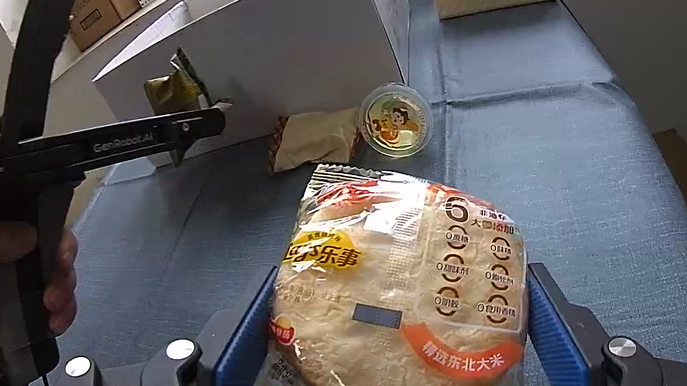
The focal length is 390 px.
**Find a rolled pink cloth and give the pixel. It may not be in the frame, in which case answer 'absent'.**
absent

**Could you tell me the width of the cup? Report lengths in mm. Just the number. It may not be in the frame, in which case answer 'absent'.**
47

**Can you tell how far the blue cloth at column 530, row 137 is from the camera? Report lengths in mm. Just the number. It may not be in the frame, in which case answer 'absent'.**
229

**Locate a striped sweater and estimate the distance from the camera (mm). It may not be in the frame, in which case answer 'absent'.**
absent

